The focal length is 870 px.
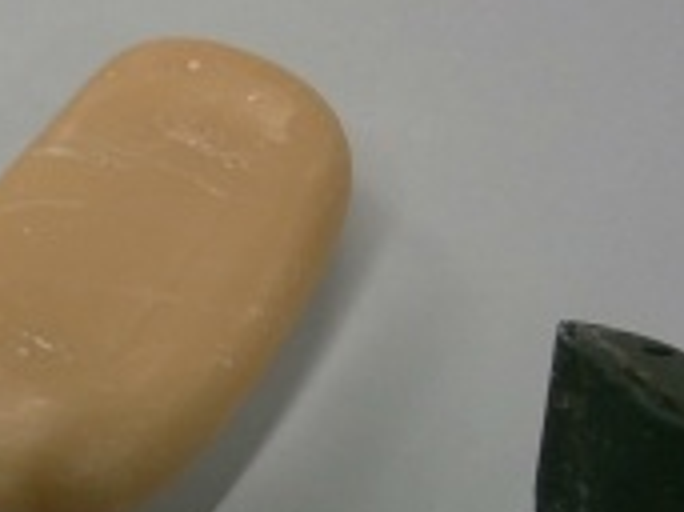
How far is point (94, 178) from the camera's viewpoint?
0.138 metres

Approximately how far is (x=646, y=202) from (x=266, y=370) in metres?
0.079

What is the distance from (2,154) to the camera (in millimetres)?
168

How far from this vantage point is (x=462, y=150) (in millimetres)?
174

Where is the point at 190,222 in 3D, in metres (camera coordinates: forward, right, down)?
(0.135, -0.024, -0.005)

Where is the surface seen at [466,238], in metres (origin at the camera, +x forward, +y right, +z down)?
(0.163, 0.021, -0.003)

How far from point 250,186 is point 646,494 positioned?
3.04 inches

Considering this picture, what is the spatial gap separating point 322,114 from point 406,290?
0.034 m

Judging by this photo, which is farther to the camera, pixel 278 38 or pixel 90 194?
pixel 278 38

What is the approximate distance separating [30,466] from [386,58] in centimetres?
11.3

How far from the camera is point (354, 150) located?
173 mm

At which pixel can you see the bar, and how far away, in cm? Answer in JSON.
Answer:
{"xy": [130, 286], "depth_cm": 12.8}

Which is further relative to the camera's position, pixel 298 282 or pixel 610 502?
pixel 298 282

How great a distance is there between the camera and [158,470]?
0.120 m

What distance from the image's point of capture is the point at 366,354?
5.84 inches

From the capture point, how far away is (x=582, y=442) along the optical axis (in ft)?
0.303

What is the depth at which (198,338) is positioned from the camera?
12.4 cm

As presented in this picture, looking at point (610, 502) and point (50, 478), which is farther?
point (50, 478)
